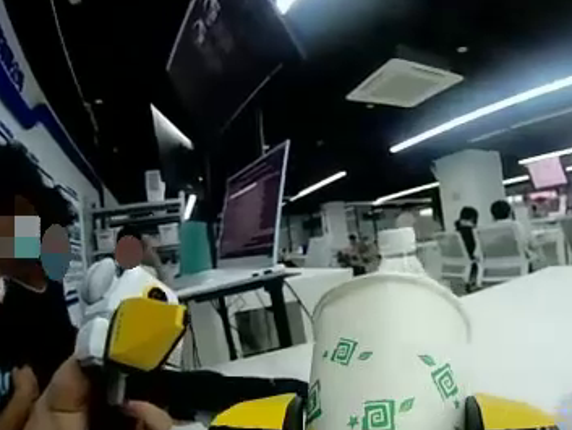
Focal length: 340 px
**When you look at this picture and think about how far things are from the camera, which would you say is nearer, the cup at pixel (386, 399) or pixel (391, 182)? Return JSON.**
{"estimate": "cup at pixel (386, 399)"}

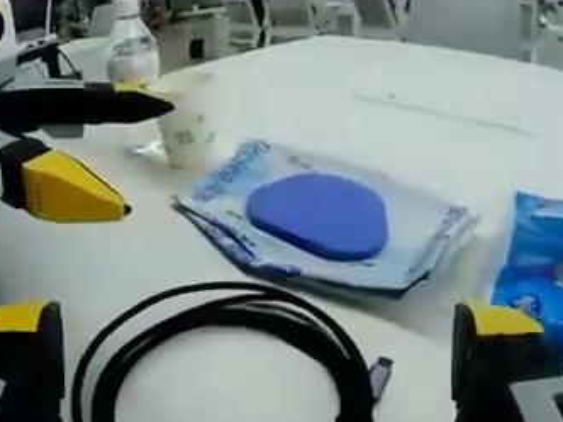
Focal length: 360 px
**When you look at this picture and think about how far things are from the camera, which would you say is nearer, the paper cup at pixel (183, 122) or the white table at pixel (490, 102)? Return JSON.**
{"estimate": "paper cup"}

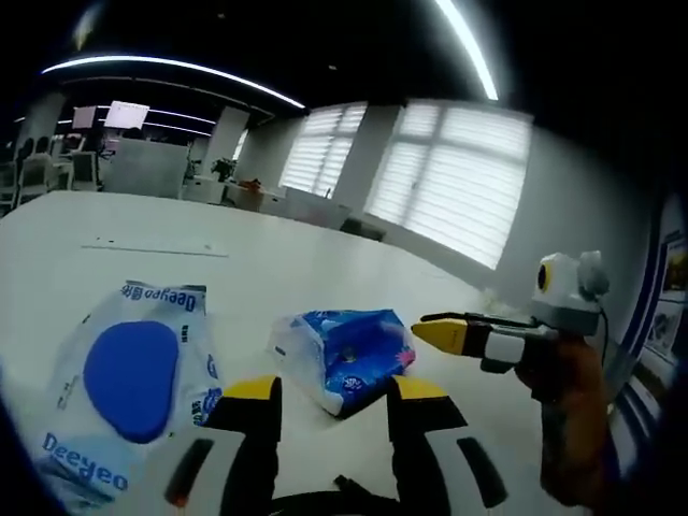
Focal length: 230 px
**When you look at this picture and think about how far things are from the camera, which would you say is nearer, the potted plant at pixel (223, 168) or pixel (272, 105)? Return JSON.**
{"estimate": "potted plant at pixel (223, 168)"}

